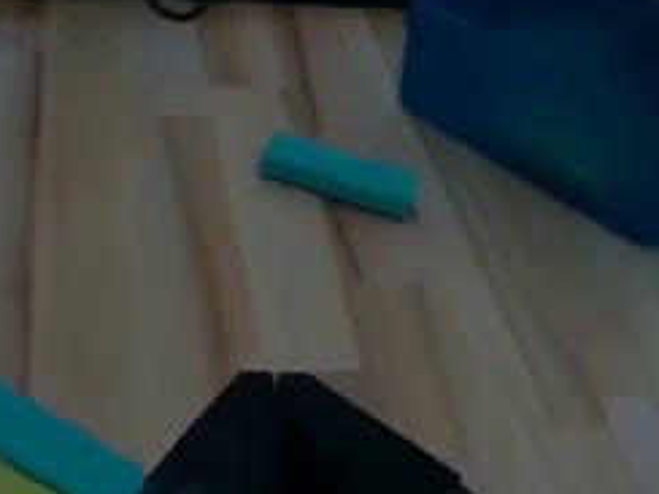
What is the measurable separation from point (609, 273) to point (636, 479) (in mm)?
120

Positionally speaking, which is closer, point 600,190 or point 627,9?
point 600,190

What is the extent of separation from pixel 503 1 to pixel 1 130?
0.31 metres

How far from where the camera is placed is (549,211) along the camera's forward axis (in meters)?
0.47

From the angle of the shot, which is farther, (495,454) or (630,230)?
(630,230)

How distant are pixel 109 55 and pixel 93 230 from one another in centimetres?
15.6

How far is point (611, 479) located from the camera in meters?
0.35

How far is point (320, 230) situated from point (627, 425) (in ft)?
0.52

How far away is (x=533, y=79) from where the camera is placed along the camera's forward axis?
0.46 m

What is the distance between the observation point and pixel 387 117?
20.29 inches

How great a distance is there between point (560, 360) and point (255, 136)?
193mm

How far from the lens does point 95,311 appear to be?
35.9 cm

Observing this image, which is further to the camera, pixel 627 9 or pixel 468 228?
pixel 627 9

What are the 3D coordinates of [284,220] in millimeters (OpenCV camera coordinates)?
(-23, -13, 429)

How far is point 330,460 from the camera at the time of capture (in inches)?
3.17

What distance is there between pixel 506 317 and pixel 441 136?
138 mm

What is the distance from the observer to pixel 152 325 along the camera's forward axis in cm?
36.1

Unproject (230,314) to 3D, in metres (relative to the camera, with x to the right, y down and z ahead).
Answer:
(-0.043, 0.029, 0.374)

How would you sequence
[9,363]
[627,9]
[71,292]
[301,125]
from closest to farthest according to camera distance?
[9,363] → [71,292] → [301,125] → [627,9]

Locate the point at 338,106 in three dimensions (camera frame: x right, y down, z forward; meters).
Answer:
(0.003, -0.081, 0.514)

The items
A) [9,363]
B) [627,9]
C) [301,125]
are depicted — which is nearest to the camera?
[9,363]

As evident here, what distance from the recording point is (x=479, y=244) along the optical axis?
0.45 meters

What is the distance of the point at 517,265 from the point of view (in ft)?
1.44
